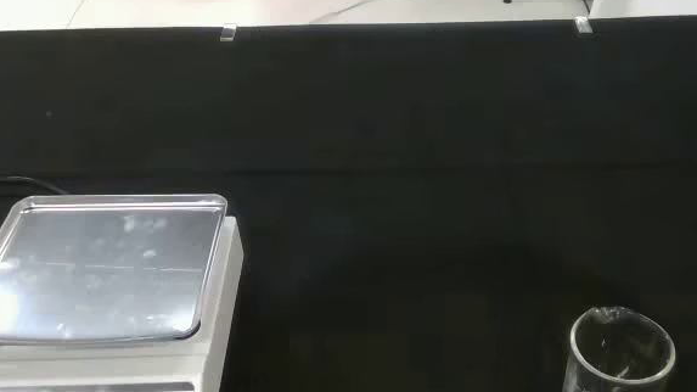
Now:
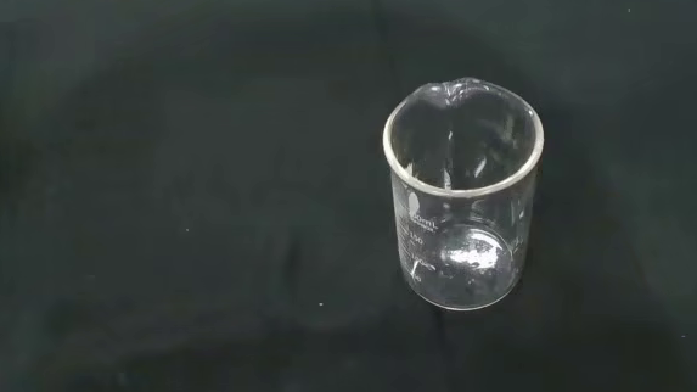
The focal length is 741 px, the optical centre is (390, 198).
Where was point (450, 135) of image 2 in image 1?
[605, 342]
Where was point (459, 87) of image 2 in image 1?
[613, 311]
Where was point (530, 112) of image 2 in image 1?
[667, 337]
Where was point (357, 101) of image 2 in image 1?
[519, 306]
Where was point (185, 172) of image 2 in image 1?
[400, 340]
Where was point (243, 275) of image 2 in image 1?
out of view
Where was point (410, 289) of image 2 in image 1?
out of view
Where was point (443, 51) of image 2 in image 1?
[580, 279]
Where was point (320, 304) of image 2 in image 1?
out of view
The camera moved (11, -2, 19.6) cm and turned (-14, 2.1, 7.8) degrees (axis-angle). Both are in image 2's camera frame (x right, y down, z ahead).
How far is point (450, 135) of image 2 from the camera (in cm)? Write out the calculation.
In image 1: (605, 342)
Lens distortion: small
Corrected for the turn = (605, 342) rotated by (14, -2.1, -7.8) degrees = (578, 131)
Parallax in x = 578 - 450 = 128 px
Pixels from centre = 578 - 390 = 188 px
Depth = (focal length * move right - pixels from centre * move ahead) / parallax = (741 * 11 - 188 * 19.6) / 128 = (8151 - 3684.8) / 128 = 4466.2 / 128 = 34.9 cm
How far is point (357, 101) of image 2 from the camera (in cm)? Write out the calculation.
In image 1: (519, 306)
Lens distortion: small
Corrected for the turn = (519, 306) rotated by (14, -2.1, -7.8) degrees = (492, 108)
Parallax in x = 492 - 357 = 135 px
Pixels from centre = 492 - 390 = 102 px
Depth = (focal length * move right - pixels from centre * move ahead) / parallax = (741 * 11 - 102 * 19.6) / 135 = (8151 - 1999.2) / 135 = 6151.8 / 135 = 45.6 cm
